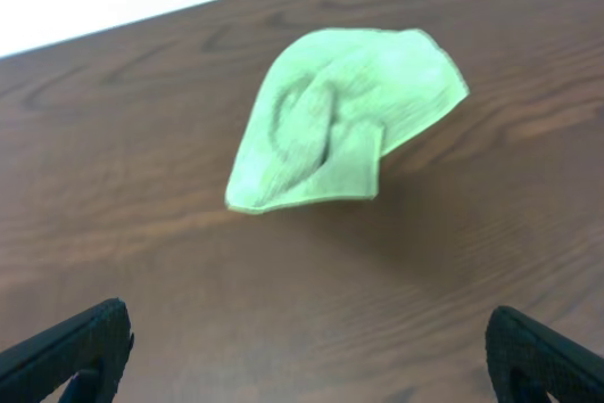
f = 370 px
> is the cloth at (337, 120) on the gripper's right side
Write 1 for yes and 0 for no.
1
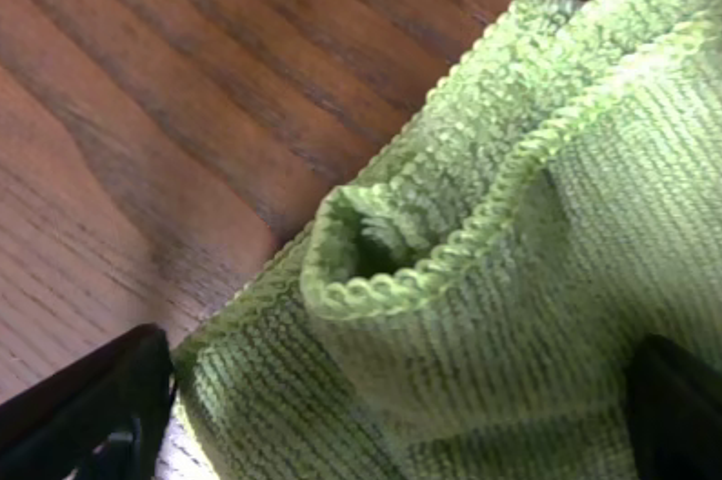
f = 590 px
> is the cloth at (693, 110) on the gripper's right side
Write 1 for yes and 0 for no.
1
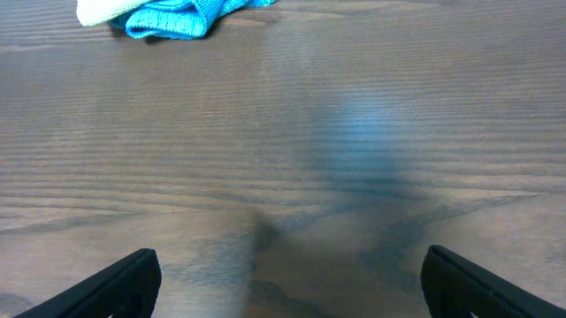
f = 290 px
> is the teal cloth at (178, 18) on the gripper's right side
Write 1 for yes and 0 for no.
0
